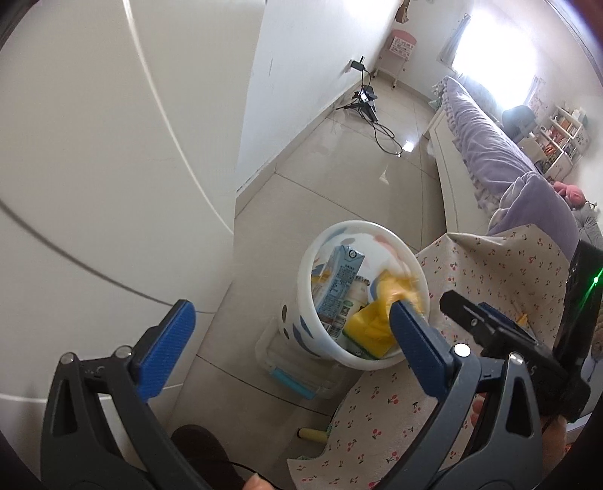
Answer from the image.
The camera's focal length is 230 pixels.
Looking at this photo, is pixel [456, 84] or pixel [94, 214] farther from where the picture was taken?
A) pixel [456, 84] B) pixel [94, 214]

A

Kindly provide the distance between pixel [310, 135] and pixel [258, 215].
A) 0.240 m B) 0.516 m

B

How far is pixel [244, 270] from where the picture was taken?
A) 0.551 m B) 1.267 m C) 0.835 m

A

